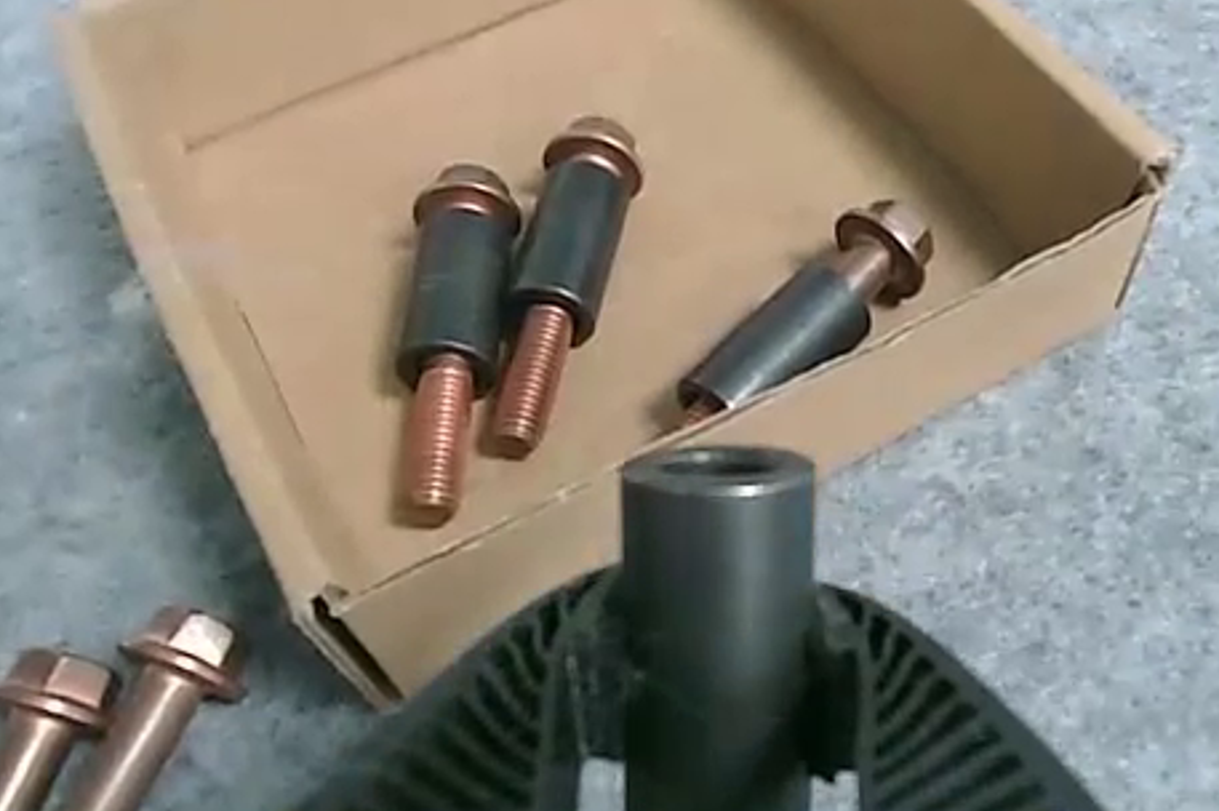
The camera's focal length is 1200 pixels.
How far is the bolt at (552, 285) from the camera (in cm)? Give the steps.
Physical size ≈ 1.6 cm
Edge pixels: (516, 277), (602, 298)
Size in pixels = sqrt((602 - 516)^2 + (298 - 277)^2) = 89 px
Distance = focal length * physical size / size in pixels = 1200 * 1.6 / 89 = 21.6 cm
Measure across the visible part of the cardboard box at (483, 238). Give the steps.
Physical size ≈ 15.3 cm
Edge pixels: (188, 369), (1007, 7)
Size in pixels = sqrt((1007 - 188)^2 + (369 - 7)^2) = 895 px
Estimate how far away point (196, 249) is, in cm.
22.0
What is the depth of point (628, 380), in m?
0.22
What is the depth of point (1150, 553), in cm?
20.0
